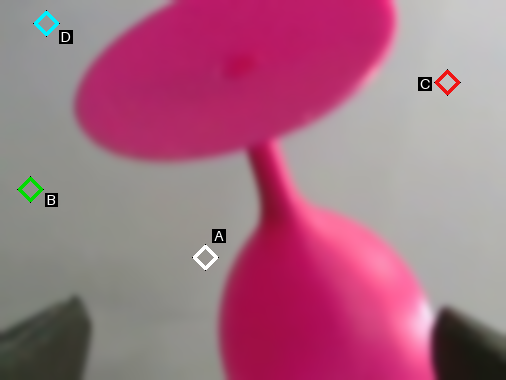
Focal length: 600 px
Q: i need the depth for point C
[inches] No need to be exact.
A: The camera sees point C at a depth of 25 inches.
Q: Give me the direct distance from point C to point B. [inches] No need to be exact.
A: In the real scene, point C and point B are separated by 18 inches, point to point.
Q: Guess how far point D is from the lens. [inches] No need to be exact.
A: Looking through the camera, point D is about 24 inches away.
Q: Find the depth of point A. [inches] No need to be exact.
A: Point A lies at roughly 25 inches from the camera.
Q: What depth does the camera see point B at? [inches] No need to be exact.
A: Point B has a depth from the camera of 25 inches.
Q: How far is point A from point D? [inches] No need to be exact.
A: Point D lies at a distance from point A of about 11 inches.
